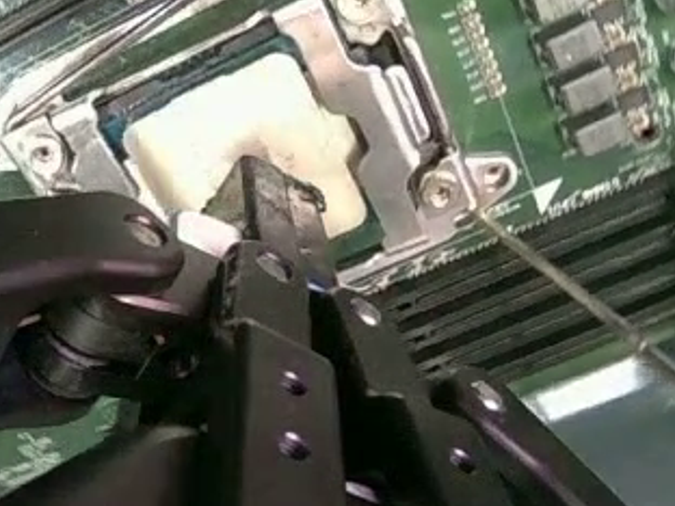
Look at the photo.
How far back from the lens is the small square silvery cpu at (191, 143)? Measure in centimeters. Round it. Leave out the unit. Answer: 17
The point at (104, 111): less than 10 cm from camera? Write 1 for yes and 0 for no. Answer: 0
Is the metal-framed socket at (381, 65) out past 43 cm from the camera? Write 1 for yes and 0 for no. Answer: 0
the depth at the point at (273, 331)? Measure in centimeters. Round it. Leave out the unit. Answer: 10
what depth is the point at (262, 139) at
Measure in centimeters. Round it. Leave out the unit. Answer: 17
whether the point at (295, 295) is farther from the viewer than the point at (89, 158)
Write 1 for yes and 0 for no. Answer: 0
Need depth of the point at (503, 463) from the camera. Measure in centimeters. Round it. Leave out the unit. Answer: 11
How far into the scene is the point at (342, 312), counting from the camera? Measure in centimeters. Round it. Leave out the unit. Answer: 13
